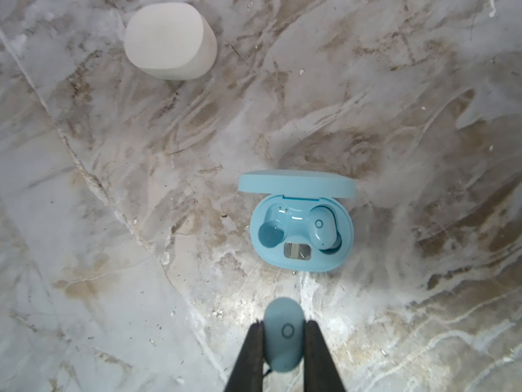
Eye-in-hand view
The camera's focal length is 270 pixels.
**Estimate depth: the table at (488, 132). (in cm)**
Roughly 14.7 cm from the viewpoint.

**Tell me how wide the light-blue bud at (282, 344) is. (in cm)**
Just about 1.2 cm.

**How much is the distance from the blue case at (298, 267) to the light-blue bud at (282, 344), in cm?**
Somewhere around 6.7 cm.

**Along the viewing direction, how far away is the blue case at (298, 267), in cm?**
It's about 15.1 cm away.

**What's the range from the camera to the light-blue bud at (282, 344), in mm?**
I'd estimate 85 mm.

